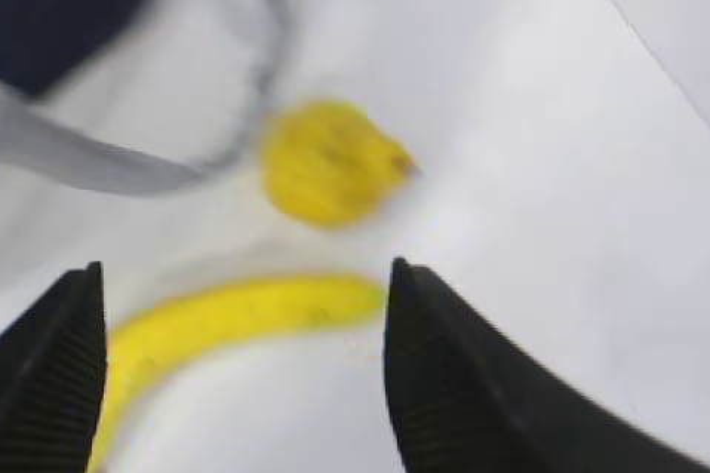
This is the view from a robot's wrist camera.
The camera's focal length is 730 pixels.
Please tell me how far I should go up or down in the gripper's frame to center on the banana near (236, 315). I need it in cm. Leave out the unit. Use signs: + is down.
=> 16
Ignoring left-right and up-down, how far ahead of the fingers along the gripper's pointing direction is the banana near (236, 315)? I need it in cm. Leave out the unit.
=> 22
